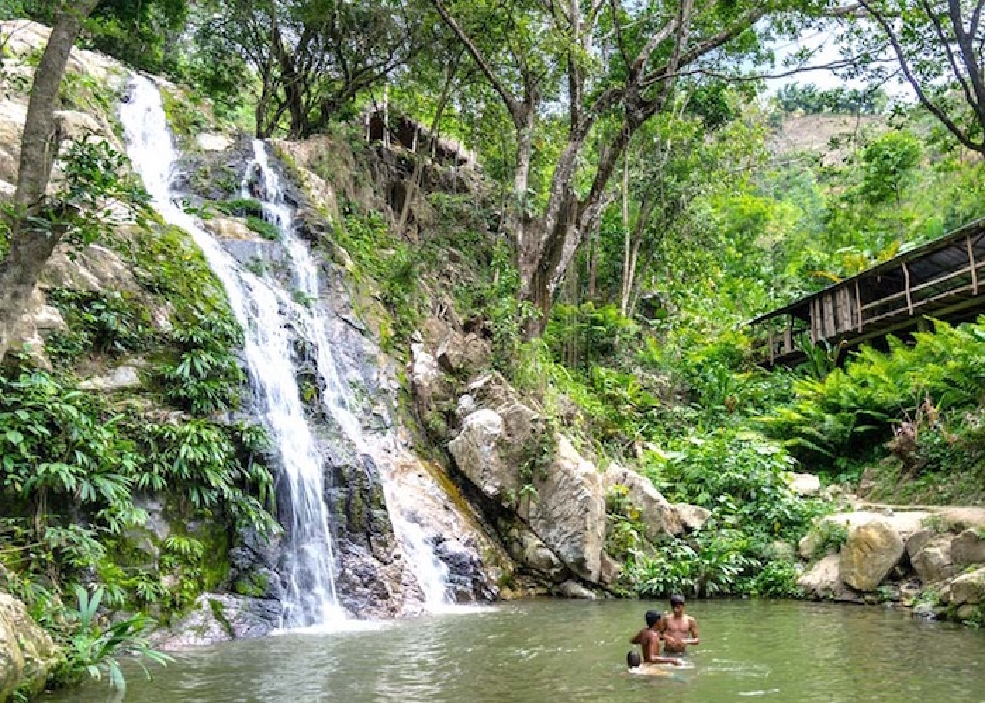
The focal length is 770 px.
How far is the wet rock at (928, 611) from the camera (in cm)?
928.1
